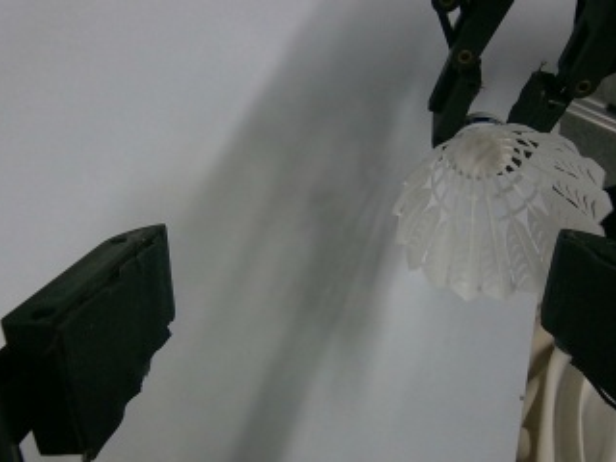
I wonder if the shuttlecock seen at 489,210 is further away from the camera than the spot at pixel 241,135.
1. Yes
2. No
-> 2
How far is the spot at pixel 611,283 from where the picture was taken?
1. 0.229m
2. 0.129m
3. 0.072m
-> 3
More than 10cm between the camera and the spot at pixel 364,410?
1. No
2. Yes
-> 2
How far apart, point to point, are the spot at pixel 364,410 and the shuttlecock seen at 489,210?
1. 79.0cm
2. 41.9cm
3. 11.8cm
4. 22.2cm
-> 3
